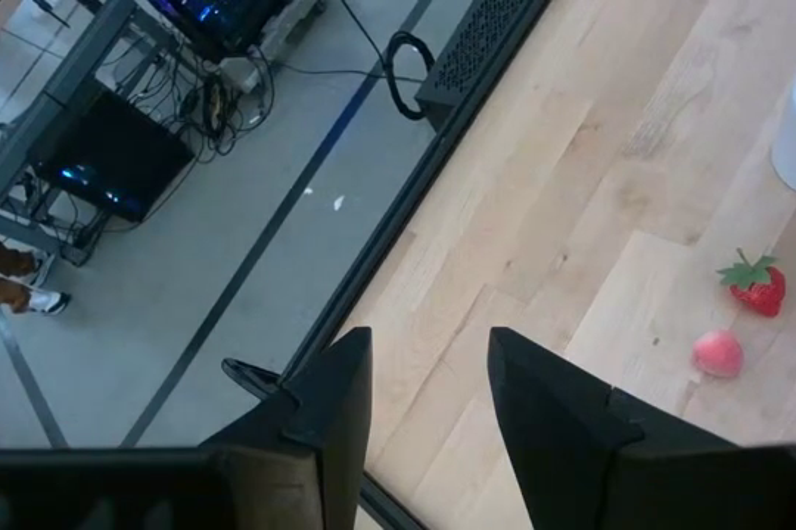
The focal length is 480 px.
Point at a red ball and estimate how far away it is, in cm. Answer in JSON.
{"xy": [718, 351], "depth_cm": 32.9}
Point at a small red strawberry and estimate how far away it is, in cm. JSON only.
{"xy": [755, 280], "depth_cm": 33.3}
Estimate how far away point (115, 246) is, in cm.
232.2
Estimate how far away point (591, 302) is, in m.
0.406
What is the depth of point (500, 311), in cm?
43.9
